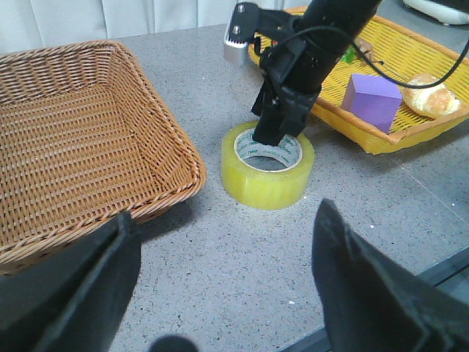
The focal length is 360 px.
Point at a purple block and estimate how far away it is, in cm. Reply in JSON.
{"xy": [372, 101], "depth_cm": 47.5}
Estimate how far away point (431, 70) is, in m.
0.61
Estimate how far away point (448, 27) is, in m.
0.86
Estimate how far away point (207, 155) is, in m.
0.48
